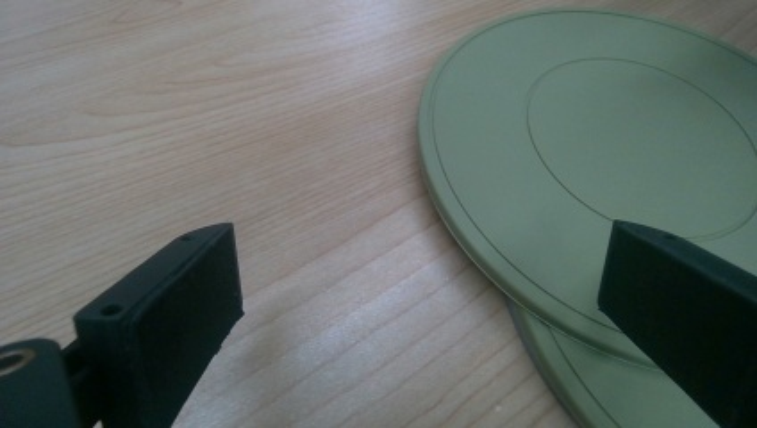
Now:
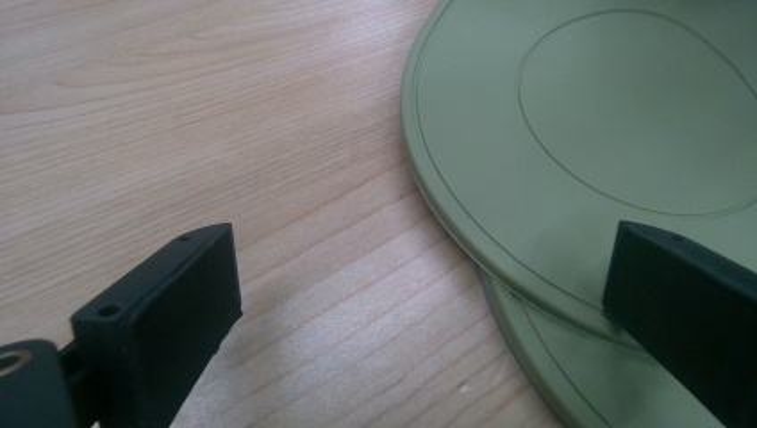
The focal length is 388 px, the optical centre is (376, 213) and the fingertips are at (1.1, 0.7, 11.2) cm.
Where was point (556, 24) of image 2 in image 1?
[560, 61]
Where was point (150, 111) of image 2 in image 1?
[182, 140]
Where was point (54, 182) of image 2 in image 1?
[93, 213]
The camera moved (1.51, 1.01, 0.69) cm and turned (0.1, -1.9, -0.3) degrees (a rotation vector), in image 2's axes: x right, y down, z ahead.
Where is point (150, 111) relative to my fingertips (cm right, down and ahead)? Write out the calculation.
Same point in image 1: (182, 140)
Lens distortion: small
With the camera's turn undone = (182, 140) rotated by (-0.1, 1.9, 0.3) degrees = (198, 141)
Parallax in x = 198 - 150 = 48 px
Pixels from centre = 198 - 376 = -178 px
Depth = (focal length * move right - pixels from centre * move ahead) / parallax = (388 * 1.51 - (-178) * 0.69) / 48 = (585.88 - (-122.82)) / 48 = 708.7 / 48 = 14.8 cm
Right of the camera = (x - centre x) * depth / focal length = (150 - 376) * 14.8 / 388 = -8.6 cm
Down from the camera = (y - centre y) * depth / focal length = (111 - 213) * 14.8 / 388 = -3.9 cm
From the fingertips = (right, down, depth) - fingertips = (-8.6, -3.9, 14.8) - (1.1, 0.7, 11.2) = (-9.7, -4.6, 3.6) cm
Between the fingers? no
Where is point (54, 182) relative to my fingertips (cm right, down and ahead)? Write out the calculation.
Same point in image 1: (93, 213)
Lens distortion: small
With the camera's turn undone = (93, 213) rotated by (-0.1, 1.9, 0.3) degrees = (112, 212)
Parallax in x = 112 - 54 = 58 px
Pixels from centre = 112 - 376 = -264 px
Depth = (focal length * move right - pixels from centre * move ahead) / parallax = (388 * 1.51 - (-264) * 0.69) / 58 = (585.88 - (-182.16)) / 58 = 768.04 / 58 = 13.2 cm
Right of the camera ≈ -11.1 cm
Down from the camera ≈ -1.1 cm
From the fingertips = (right, down, depth) - fingertips = (-11.1, -1.1, 13.2) - (1.1, 0.7, 11.2) = (-12.2, -1.8, 2.0) cm
Between the fingers? no
